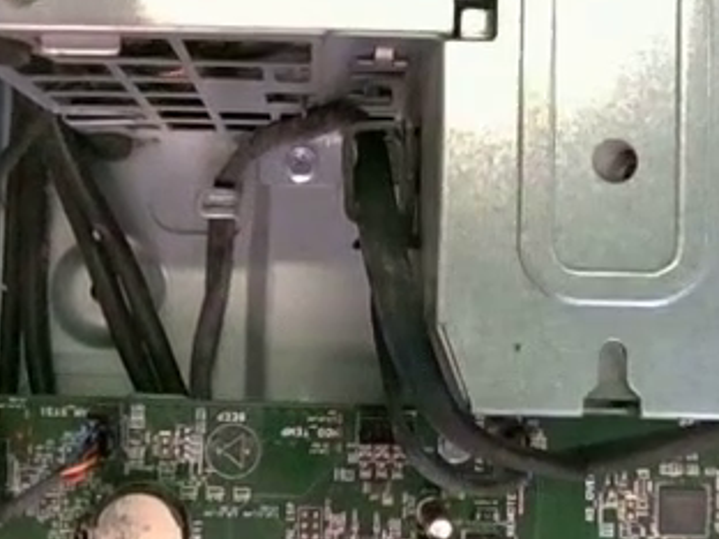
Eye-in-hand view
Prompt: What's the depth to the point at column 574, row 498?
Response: The camera is 0.211 m from the point at column 574, row 498.

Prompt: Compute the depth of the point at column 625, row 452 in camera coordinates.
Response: Maybe 0.202 m.

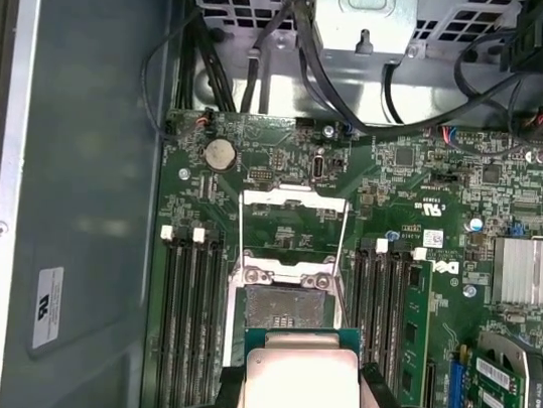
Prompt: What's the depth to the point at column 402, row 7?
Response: The camera is 0.190 m from the point at column 402, row 7.

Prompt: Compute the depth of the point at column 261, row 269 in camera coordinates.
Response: Maybe 0.258 m.

